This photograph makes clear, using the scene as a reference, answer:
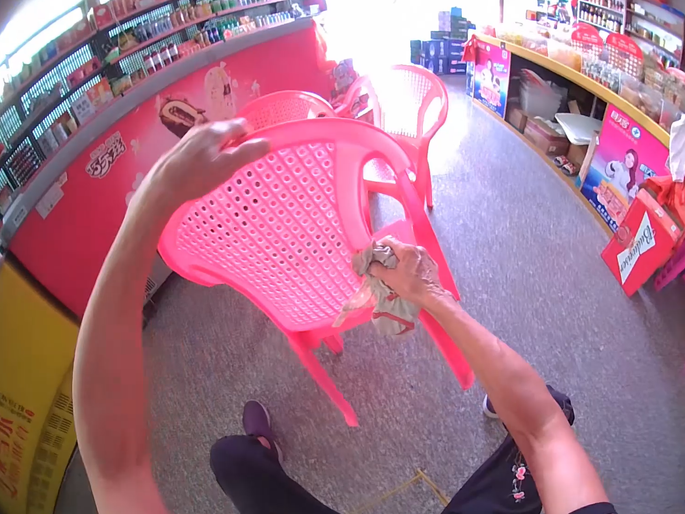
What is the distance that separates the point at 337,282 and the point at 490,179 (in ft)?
4.391

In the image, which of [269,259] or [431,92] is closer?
[269,259]

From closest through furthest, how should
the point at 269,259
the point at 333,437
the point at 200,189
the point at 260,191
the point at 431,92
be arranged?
the point at 200,189 → the point at 260,191 → the point at 269,259 → the point at 333,437 → the point at 431,92

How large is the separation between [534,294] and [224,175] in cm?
111.3

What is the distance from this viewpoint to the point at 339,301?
459 millimetres

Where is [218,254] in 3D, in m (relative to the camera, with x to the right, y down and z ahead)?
(-0.183, -0.006, 0.393)

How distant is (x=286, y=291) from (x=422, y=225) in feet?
1.290

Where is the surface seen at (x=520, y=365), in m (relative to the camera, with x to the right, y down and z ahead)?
(0.200, 0.121, 0.260)

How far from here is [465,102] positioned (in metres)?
2.313

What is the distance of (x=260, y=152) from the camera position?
258 millimetres

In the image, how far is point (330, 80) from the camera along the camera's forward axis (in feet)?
4.905

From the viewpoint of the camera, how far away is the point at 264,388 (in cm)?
88.4

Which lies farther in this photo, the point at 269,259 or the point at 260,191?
the point at 269,259

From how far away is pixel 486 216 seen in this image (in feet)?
3.990

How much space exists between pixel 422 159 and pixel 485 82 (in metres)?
1.824

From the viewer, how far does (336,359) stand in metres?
0.917

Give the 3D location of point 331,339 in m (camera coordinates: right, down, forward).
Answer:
(-0.038, 0.268, 0.904)

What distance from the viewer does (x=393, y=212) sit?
136.0 cm

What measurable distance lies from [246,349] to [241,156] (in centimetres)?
90.0

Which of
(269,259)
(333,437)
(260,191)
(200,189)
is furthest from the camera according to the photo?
(333,437)

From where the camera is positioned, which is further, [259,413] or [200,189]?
[259,413]

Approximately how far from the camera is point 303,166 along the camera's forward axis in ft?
1.067

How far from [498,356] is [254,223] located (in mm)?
341
